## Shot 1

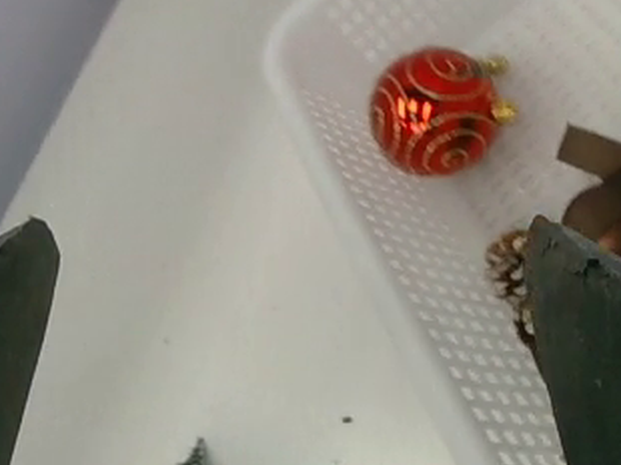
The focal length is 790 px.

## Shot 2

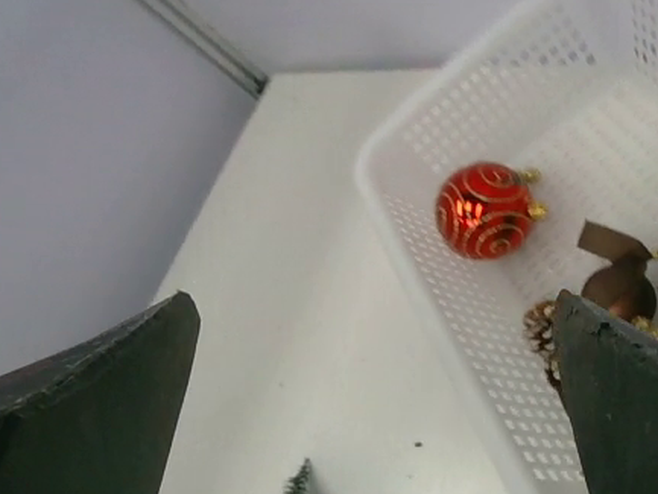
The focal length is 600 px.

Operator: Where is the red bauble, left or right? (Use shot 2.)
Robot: right
